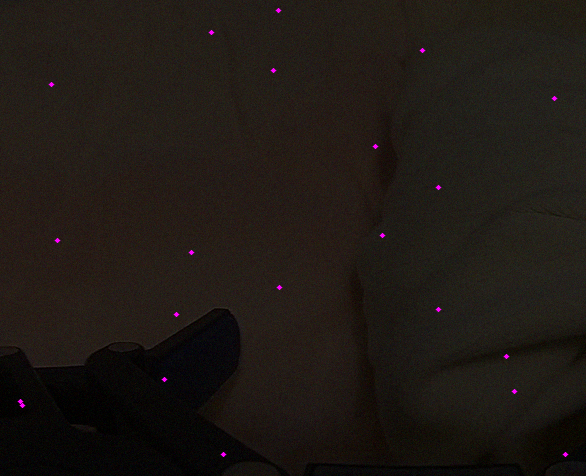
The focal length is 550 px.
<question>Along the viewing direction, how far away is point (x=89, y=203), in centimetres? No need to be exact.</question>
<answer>20</answer>
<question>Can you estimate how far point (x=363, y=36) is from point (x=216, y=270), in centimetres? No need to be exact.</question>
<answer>17</answer>
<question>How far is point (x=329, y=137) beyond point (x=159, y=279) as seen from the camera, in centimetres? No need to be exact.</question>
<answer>5</answer>
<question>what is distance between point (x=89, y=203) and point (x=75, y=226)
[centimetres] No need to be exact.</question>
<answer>1</answer>
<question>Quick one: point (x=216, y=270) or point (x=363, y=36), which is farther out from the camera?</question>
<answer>point (x=363, y=36)</answer>
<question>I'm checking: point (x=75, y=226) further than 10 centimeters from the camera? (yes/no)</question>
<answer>Yes.</answer>
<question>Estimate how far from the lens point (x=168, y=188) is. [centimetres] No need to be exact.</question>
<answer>21</answer>
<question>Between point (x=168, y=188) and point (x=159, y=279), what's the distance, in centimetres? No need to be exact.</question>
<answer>4</answer>
